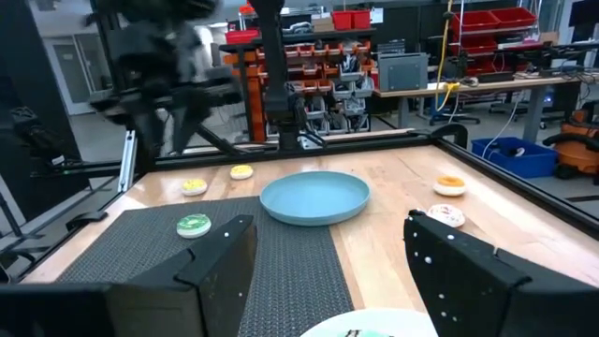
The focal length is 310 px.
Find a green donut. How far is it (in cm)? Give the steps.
Position in the image: (195, 224)
Edges: (176, 226), (211, 226)
Size in the image = 211 - 176 = 35 px
Actual size ≈ 4.9 cm
Depth = focal length · actual size / size in the image = 310 · 4.9 / 35 = 43.4 cm
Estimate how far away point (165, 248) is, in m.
0.42
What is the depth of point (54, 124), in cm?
289.4
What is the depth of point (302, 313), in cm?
29.2
